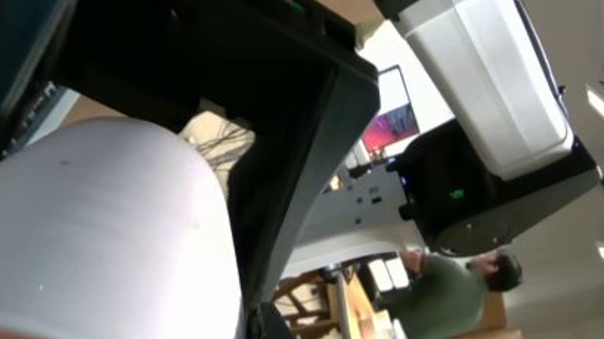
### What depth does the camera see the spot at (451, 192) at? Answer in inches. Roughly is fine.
Approx. 15 in

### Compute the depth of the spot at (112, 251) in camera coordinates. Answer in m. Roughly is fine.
Approx. 0.06 m

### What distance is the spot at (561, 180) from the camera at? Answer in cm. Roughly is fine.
Approx. 36 cm

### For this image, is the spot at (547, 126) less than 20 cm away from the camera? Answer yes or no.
No

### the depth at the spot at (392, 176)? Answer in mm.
Approx. 419 mm

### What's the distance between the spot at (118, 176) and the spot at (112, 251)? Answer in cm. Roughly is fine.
Approx. 3 cm

